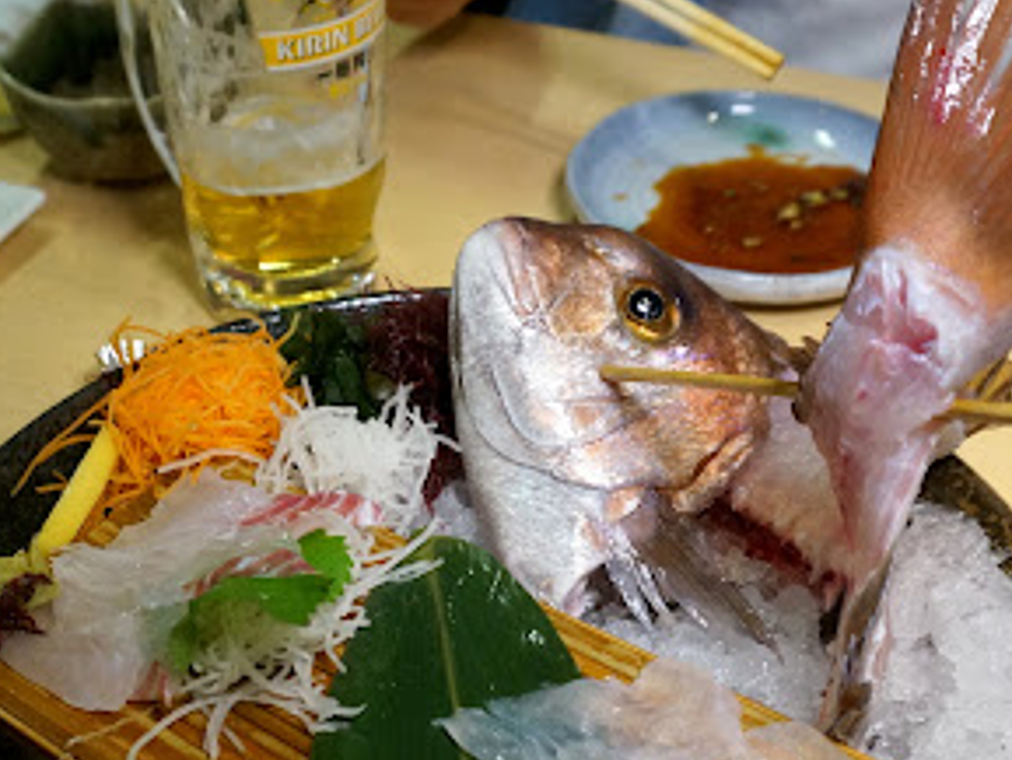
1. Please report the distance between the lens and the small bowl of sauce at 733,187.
That's 56.8 centimetres.
